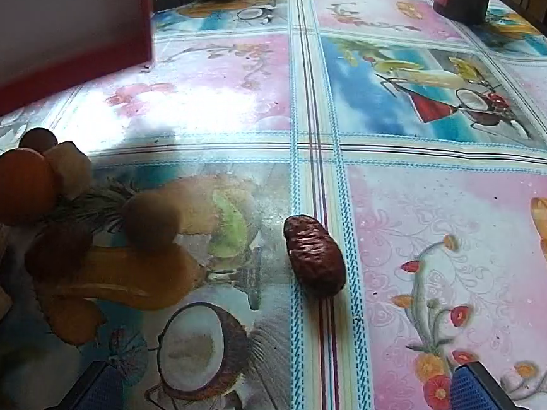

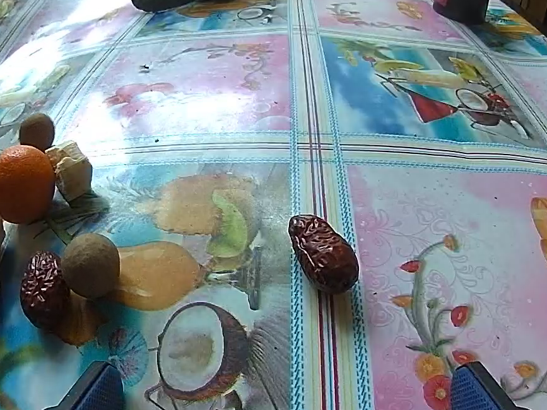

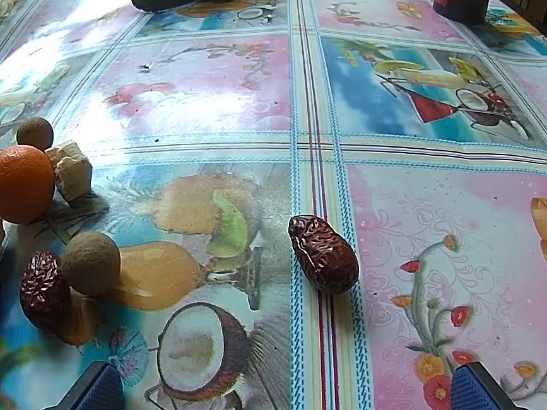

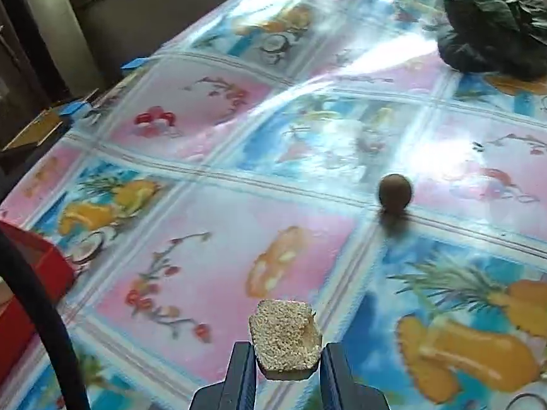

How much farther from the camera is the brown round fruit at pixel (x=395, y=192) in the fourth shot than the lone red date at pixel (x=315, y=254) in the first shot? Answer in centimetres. 8.9 centimeters.
